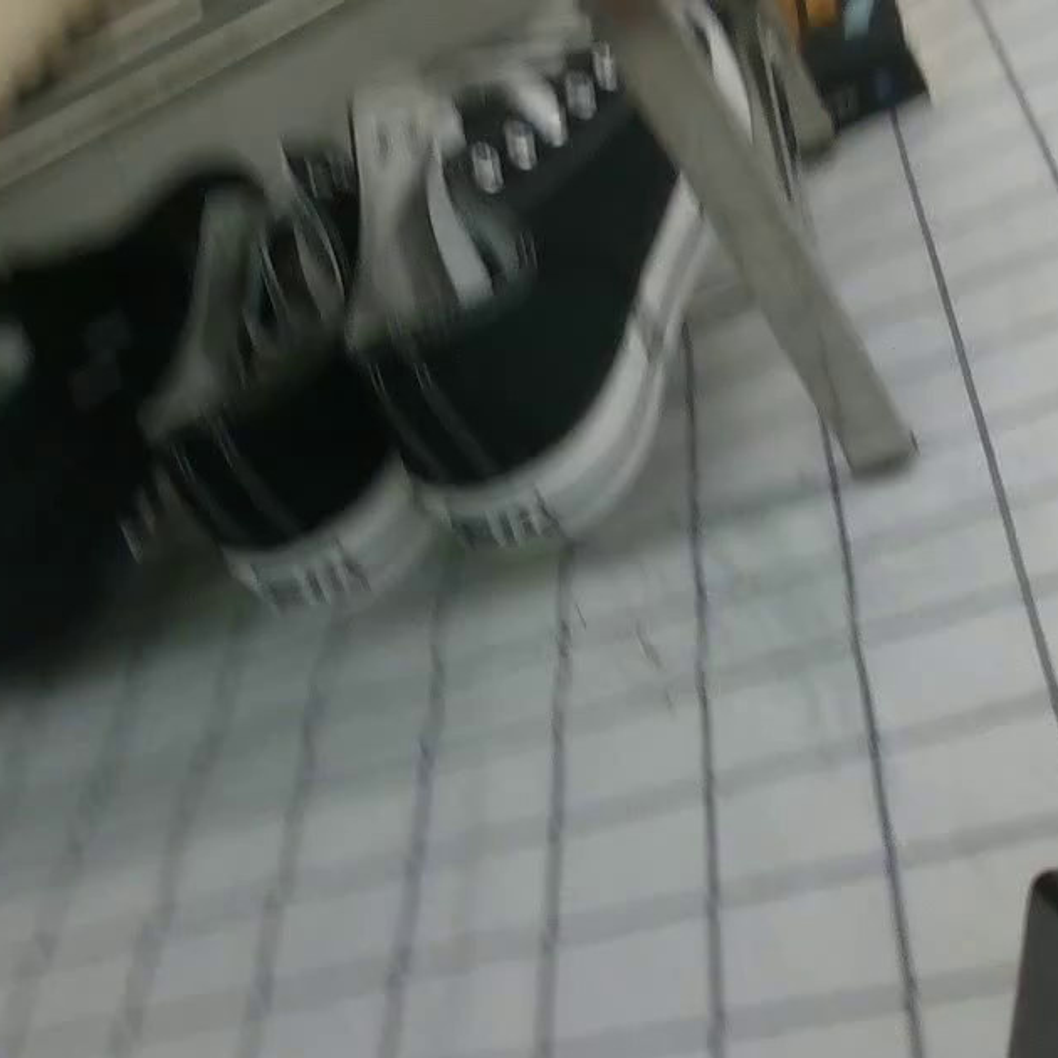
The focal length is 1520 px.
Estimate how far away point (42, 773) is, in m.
0.546
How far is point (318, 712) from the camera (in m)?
0.498
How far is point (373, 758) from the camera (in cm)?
47.1
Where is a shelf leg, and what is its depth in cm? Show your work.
Location: (761, 254)
Edges: (720, 248), (796, 204)
Size in pixels = √((796 - 720)² + (248 - 204)²) = 88 px
Real size ≈ 2.2 cm
Depth = focal length × real size / size in pixels = 1520 × 2.2 / 88 = 38.0 cm
